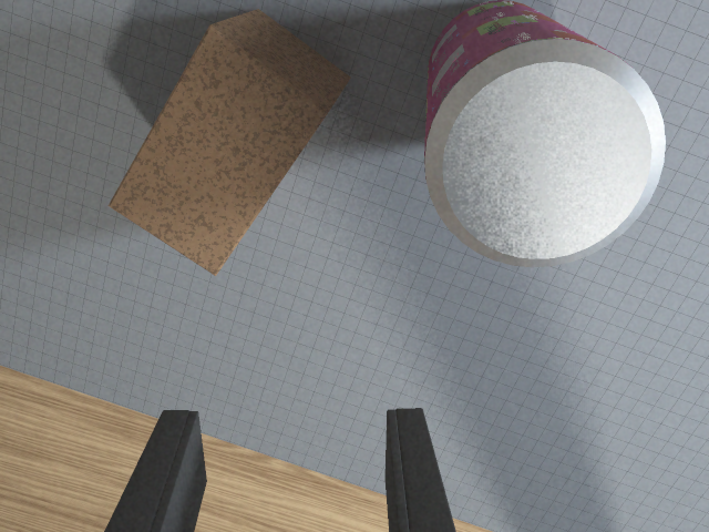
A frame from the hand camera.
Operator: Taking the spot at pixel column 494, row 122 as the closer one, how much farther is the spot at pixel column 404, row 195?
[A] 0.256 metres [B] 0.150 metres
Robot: [B]
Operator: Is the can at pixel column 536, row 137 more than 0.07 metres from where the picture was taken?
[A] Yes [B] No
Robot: [A]
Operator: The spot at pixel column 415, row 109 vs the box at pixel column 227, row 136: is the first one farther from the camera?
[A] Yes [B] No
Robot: [A]
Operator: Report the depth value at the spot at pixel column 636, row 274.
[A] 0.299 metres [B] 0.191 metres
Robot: [A]
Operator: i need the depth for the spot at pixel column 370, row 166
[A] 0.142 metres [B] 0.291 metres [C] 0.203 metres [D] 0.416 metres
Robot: [B]
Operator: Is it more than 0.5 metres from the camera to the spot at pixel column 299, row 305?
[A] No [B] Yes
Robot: [A]
